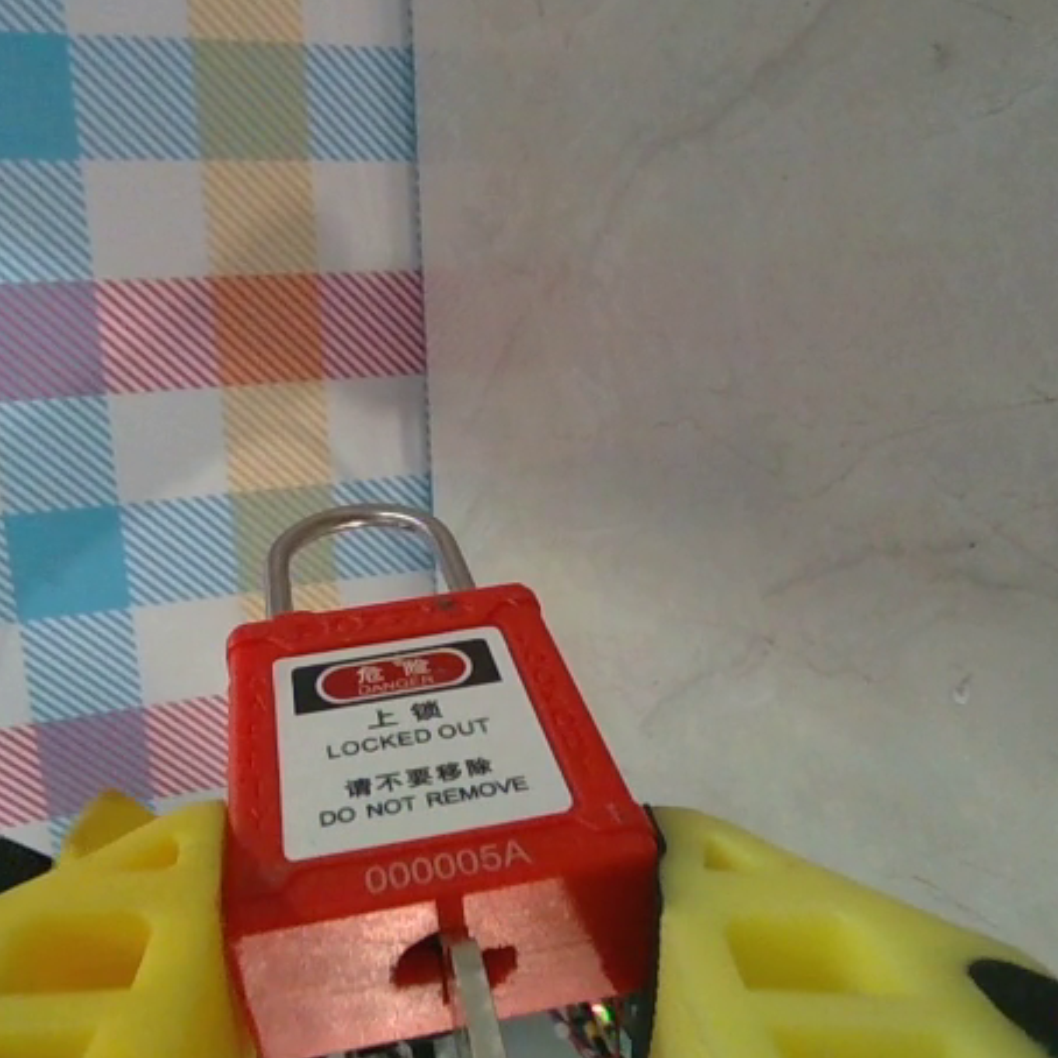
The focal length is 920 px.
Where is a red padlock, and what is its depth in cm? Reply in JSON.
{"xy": [429, 798], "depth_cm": 8.5}
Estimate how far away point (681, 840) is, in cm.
8.3
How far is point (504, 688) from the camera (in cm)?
9.8
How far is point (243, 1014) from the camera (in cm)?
8.0
